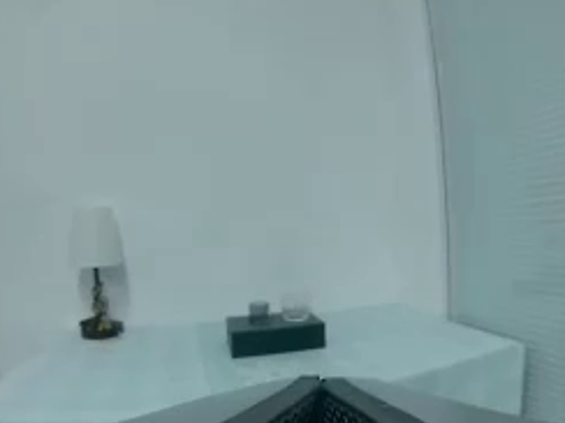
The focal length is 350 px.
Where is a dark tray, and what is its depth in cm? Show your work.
Pixel: (274, 334)
Opposite edges: (227, 338), (324, 332)
Span in the image = sqrt((324 - 227)^2 + (338 - 332)^2) = 97 px
Actual span: about 24.4 cm
Distance = focal length * actual span / span in the image = 350 * 24.4 / 97 = 88.0 cm
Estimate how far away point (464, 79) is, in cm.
103.9
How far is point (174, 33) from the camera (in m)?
1.123
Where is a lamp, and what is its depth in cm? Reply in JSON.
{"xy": [98, 239], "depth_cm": 89.2}
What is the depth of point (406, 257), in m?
1.289
